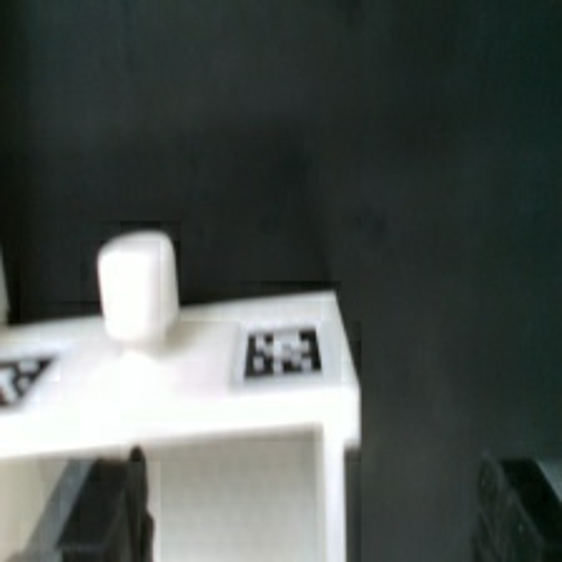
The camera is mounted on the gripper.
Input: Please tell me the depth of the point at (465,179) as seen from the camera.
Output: Roughly 13.2 centimetres.
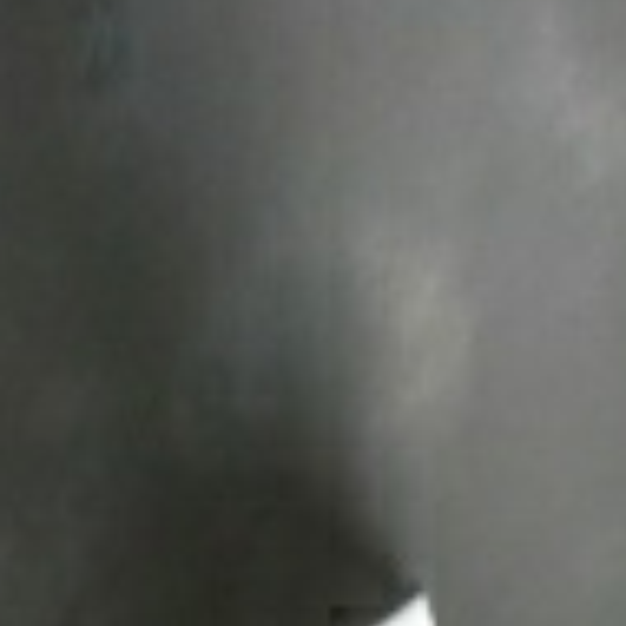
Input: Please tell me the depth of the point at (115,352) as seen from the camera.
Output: Roughly 14.4 centimetres.
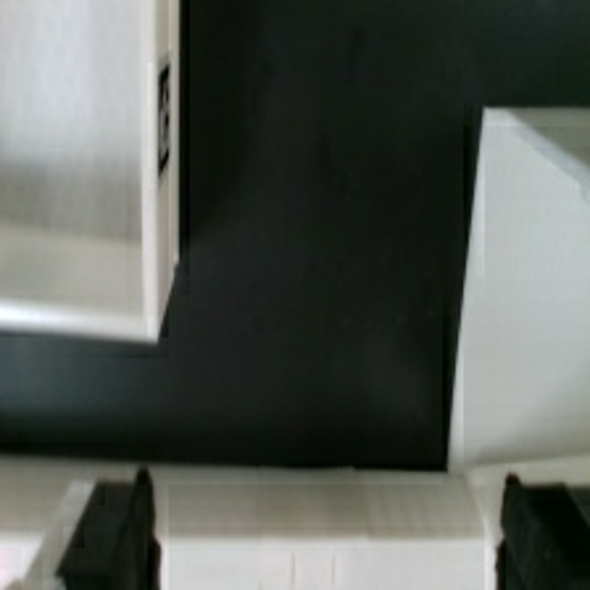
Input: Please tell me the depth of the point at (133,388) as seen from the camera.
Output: Roughly 20.7 centimetres.
